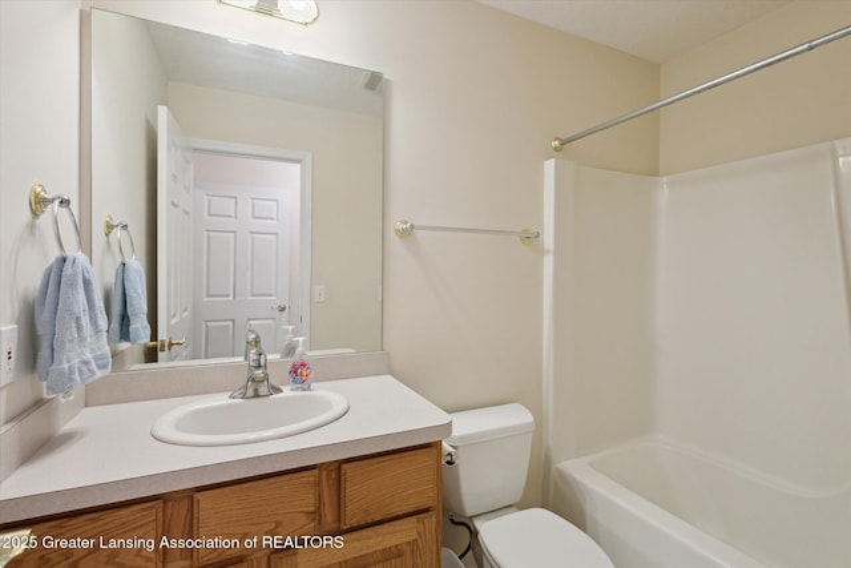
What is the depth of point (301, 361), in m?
1.324
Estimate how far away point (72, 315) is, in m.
0.883
